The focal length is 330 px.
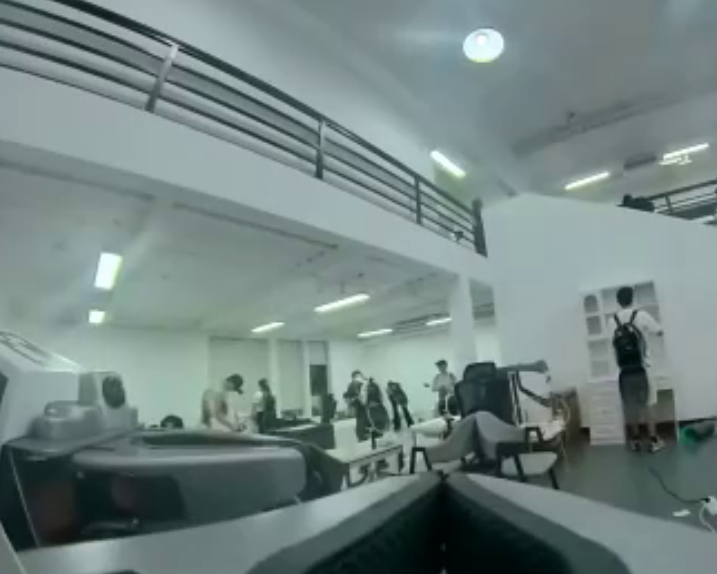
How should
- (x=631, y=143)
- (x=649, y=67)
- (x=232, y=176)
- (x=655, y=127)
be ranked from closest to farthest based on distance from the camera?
(x=232, y=176) → (x=649, y=67) → (x=655, y=127) → (x=631, y=143)

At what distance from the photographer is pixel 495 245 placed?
4.938 m

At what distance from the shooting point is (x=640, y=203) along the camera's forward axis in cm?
435.8

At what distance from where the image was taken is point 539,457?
1864 millimetres

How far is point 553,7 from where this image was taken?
3507 mm

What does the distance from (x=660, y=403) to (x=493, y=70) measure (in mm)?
5685

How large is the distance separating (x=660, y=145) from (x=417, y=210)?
22.295 feet

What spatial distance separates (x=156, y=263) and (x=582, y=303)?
207.39 inches

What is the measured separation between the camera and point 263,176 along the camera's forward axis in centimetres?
256.5

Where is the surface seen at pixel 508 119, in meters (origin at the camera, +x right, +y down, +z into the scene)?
(2.877, -3.477, 5.890)

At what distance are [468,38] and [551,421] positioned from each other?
480.7 centimetres

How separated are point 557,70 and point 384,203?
13.624 ft

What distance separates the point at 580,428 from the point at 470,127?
18.180 ft

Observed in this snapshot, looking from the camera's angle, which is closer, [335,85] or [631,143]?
[335,85]

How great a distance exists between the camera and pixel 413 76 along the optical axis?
5009mm

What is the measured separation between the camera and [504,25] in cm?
397.7

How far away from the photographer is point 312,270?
14.013ft

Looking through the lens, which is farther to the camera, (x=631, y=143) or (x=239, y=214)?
(x=631, y=143)

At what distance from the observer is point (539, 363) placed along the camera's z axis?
3.330 metres

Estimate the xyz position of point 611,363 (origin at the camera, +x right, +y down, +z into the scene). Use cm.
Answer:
(311.1, 96.4, 331.4)

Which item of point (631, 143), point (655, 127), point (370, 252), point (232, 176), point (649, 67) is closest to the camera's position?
point (232, 176)

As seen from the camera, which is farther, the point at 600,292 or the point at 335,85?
the point at 335,85

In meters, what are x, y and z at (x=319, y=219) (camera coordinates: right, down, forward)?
(-0.340, -0.578, 2.891)
